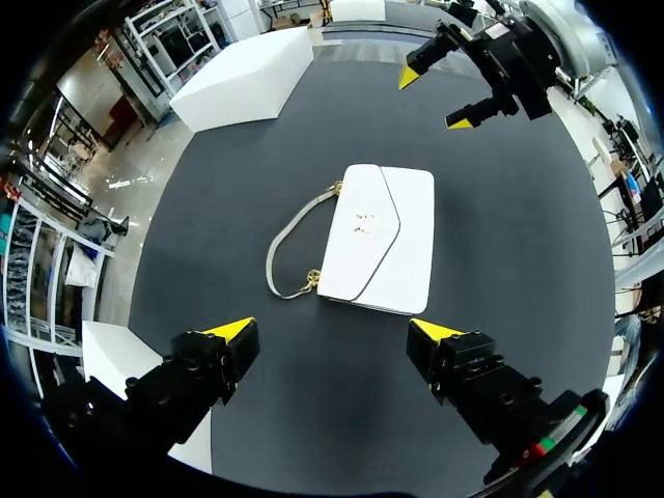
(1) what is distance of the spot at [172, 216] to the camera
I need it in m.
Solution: approximately 0.411 m
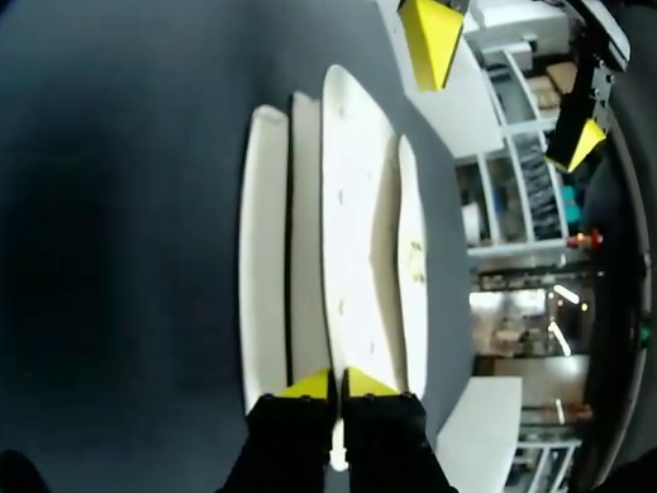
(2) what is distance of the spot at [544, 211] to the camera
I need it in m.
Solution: approximately 1.855 m
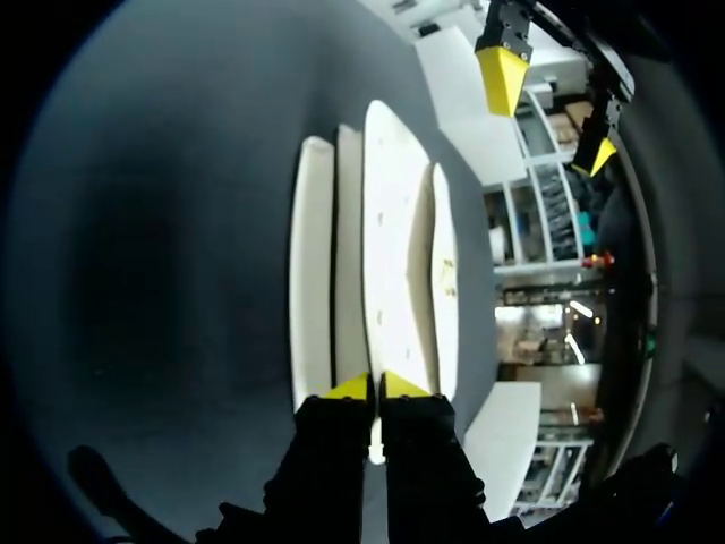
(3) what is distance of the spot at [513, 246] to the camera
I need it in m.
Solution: approximately 2.278 m
